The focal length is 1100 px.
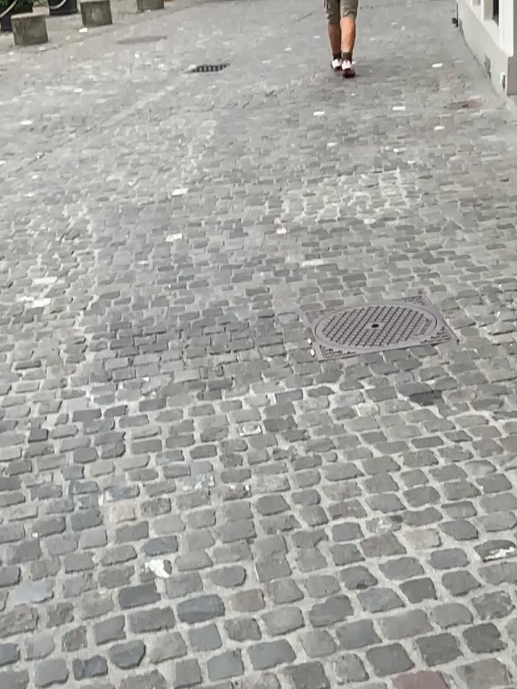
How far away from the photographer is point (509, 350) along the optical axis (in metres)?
3.99

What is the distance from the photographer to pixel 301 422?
3.65 meters

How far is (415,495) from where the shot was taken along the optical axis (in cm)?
312

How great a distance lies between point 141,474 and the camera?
344cm

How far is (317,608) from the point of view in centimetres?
267

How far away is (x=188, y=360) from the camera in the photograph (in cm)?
427

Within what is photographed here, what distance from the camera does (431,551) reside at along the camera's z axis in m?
2.84

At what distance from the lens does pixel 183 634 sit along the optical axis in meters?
2.62

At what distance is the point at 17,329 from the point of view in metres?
4.78
